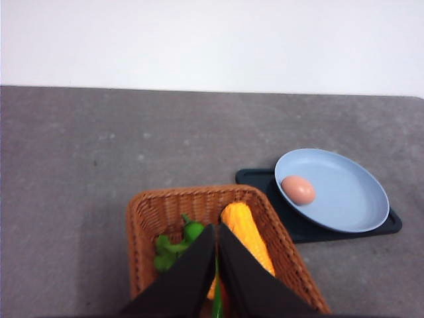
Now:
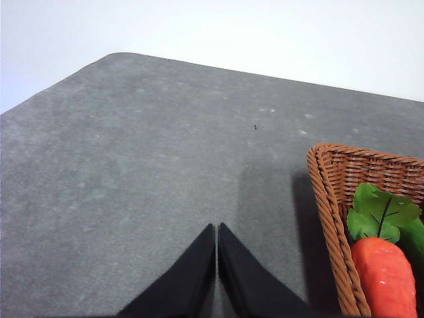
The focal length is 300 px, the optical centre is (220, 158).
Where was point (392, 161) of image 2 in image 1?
[194, 194]
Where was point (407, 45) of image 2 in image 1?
[223, 49]
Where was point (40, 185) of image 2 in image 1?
out of view
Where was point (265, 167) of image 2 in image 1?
[104, 210]
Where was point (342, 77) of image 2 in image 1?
[177, 81]
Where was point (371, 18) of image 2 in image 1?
[188, 29]
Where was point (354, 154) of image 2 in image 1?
[166, 196]
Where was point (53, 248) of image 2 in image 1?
out of view
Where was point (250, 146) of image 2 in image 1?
[90, 189]
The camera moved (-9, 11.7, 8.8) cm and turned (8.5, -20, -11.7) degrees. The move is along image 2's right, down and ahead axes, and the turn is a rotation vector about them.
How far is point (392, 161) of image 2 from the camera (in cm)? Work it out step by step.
In image 1: (194, 194)
Lens distortion: small
Corrected for the turn = (194, 194) rotated by (-8.5, 20, 11.7) degrees = (289, 247)
Shift in x = 289 − 392 = -103 px
Pixels from centre = 289 − 220 = 69 px
Depth = (focal length × move right − pixels from centre × move ahead) ÷ shift = (300 × (-9) − 69 × 8.8) ÷ (-103) = (-2700 − 607.2) ÷ (-103) = -3307.2 ÷ (-103) = 32.1 cm
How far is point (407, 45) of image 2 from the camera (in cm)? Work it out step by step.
In image 1: (223, 49)
Lens distortion: small
Corrected for the turn = (223, 49) rotated by (-8.5, 20, 11.7) degrees = (349, 105)
Shift in y = 105 − 45 = 60 px
Pixels from centre = 105 − 158 = -53 px
Depth = (focal length × move down − pixels from centre × move ahead) ÷ shift = (300 × 11.7 − (-53) × 8.8) ÷ 60 = (3510 − (-466.4)) ÷ 60 = 3976.4 ÷ 60 = 66.3 cm
